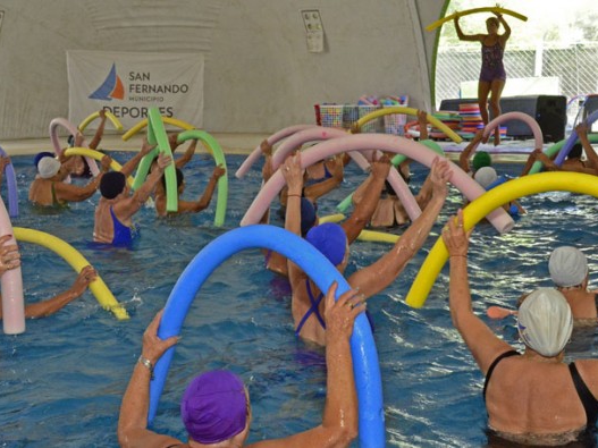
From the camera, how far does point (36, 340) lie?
702 cm

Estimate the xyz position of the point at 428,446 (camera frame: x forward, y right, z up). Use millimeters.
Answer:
(5114, 682, -1172)

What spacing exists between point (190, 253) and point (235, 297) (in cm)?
185

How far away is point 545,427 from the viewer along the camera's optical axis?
4215 millimetres

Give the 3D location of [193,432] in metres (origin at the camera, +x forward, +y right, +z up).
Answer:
(3.18, -0.34, -0.68)

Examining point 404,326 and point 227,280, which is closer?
point 404,326

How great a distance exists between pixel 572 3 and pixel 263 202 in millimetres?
32512

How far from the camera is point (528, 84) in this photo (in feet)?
88.6

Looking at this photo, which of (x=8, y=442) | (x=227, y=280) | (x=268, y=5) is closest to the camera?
(x=8, y=442)

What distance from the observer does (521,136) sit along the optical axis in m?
20.2

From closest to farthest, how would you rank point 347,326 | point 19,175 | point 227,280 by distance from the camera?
point 347,326 → point 227,280 → point 19,175

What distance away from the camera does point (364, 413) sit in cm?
379

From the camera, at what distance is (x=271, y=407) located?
221 inches

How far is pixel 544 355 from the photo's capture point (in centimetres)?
411

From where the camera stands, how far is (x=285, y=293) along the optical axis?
26.1 ft

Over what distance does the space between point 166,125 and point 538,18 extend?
771 inches

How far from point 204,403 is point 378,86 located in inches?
784

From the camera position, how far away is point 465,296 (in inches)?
180

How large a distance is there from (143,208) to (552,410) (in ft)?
29.5

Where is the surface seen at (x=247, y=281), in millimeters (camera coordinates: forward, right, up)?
(8688, -453, -515)

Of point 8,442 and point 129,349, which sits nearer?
point 8,442

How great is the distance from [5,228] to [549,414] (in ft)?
11.5

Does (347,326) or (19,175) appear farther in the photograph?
(19,175)
